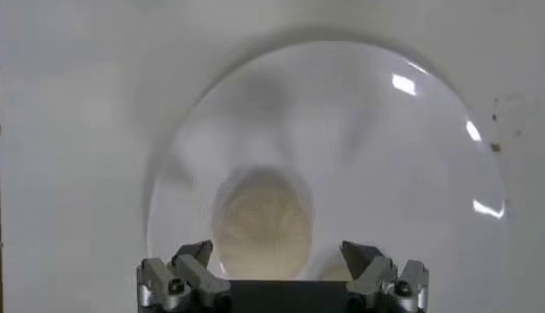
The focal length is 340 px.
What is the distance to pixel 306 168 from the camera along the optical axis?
0.296 m

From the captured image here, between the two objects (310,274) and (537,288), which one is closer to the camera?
(310,274)

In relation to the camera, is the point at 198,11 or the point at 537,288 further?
the point at 537,288

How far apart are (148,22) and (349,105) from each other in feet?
0.594

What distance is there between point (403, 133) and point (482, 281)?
0.163 metres

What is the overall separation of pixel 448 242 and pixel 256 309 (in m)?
0.248

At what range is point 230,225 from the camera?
0.283 m

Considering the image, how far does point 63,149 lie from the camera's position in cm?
26.4

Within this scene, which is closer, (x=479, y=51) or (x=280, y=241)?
(x=280, y=241)

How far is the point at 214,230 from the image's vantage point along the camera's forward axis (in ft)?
0.920

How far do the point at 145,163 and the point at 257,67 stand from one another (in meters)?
0.122

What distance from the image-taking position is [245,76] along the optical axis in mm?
287

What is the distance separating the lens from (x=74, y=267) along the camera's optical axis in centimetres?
26.3

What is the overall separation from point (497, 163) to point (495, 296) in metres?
0.129

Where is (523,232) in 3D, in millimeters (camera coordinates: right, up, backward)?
(245, -74, -337)

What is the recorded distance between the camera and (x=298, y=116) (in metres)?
0.294

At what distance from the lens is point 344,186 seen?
0.992 feet

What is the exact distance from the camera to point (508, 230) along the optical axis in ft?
1.097

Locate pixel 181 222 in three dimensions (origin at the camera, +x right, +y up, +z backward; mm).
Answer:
(-75, -54, -276)

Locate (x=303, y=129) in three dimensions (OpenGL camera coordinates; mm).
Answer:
(26, 23, -296)

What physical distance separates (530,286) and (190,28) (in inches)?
15.84
